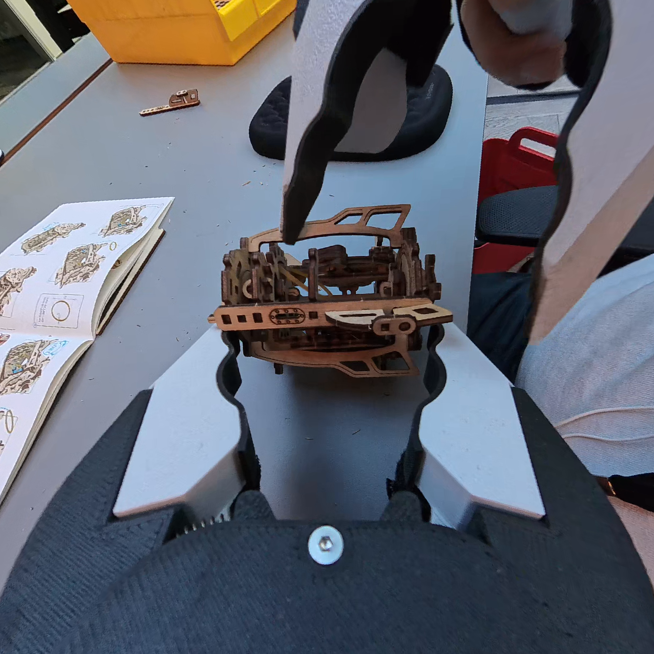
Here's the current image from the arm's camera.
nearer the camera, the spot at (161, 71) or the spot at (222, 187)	the spot at (222, 187)
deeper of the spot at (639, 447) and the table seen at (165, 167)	the table seen at (165, 167)
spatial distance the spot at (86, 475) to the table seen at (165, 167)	34.6 cm
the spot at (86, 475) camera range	6.6 cm
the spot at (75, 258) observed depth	25.3 cm
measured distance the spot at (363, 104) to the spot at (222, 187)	20.3 cm
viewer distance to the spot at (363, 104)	12.0 cm
